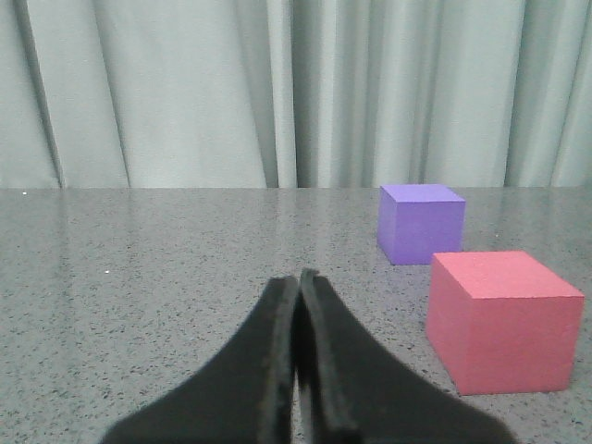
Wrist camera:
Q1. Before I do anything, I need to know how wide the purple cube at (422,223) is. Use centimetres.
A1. 8.2

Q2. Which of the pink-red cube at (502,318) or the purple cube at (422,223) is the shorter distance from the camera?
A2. pink-red cube

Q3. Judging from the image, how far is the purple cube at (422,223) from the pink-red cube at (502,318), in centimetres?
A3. 16.6

